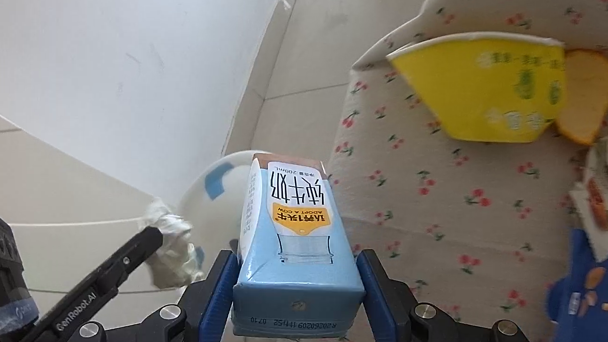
For the blue carton near [300, 286], the width is 4.7 cm.
Looking through the camera, the white tissue is about 19.8 cm away.
The camera sees the blue carton near [300, 286] at a depth of 9.4 cm.
